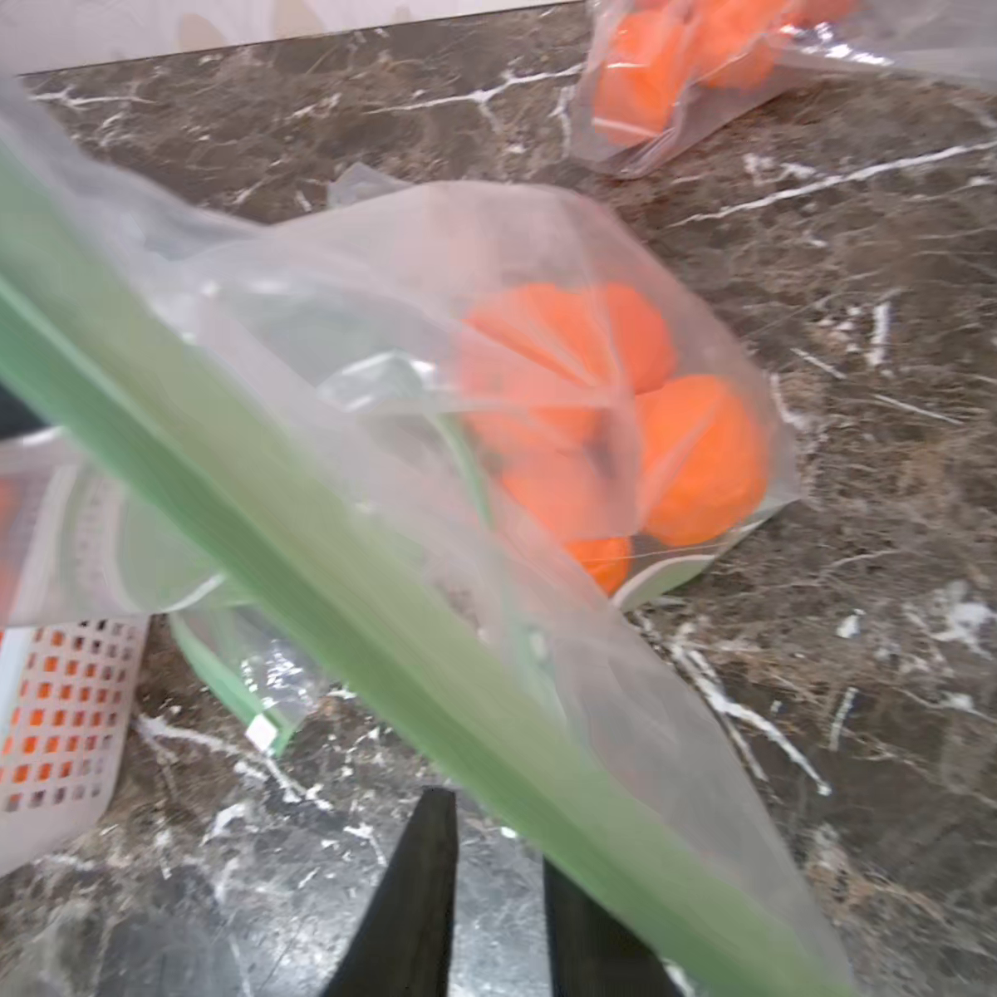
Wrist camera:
Operator: how much left or right till im lined up with the bag located at <687, 64>
In inches, please. Format: JSON Count right as positive.
Robot: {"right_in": 4.1}
Operator: The bag located at <687, 64> relative to the end effector axis, up/down, as seen from the wrist camera, in inches? Format: JSON Positive means down.
Robot: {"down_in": -6.0}
Operator: Along the tool's pointing axis, how far past the tip is the bag located at <687, 64>, in inches? Format: JSON
Robot: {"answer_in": 13.0}
